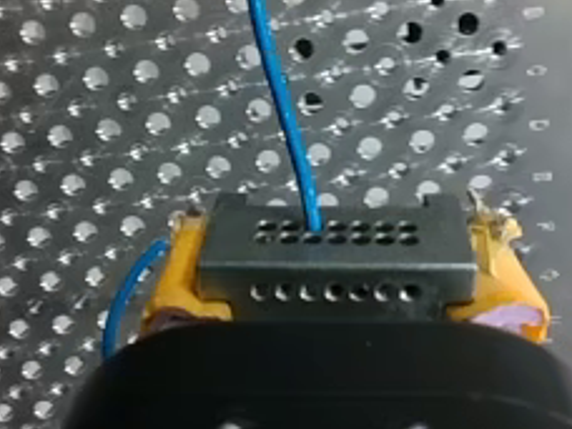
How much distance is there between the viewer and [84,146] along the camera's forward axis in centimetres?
32.9

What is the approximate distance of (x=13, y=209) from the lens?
344mm

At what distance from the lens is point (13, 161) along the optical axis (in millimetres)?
337

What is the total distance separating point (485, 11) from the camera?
28.3cm

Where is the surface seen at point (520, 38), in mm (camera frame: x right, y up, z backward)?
(90, 67, -284)

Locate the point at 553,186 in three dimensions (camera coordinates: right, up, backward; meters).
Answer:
(0.108, 0.011, -0.300)

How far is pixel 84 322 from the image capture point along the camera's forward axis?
35.6 cm

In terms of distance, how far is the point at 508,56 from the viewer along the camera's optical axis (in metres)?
0.287

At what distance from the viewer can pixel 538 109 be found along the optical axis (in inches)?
11.48

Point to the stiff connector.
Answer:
(332, 252)

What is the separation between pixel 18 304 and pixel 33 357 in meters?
0.027

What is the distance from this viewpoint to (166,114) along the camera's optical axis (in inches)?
12.56

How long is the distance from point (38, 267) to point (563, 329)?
234 mm

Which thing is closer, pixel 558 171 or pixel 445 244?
pixel 445 244

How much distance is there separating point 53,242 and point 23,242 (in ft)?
0.046

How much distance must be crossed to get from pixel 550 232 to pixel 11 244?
23.6cm

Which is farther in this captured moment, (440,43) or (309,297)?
(440,43)

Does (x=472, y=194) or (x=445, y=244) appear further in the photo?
(x=472, y=194)
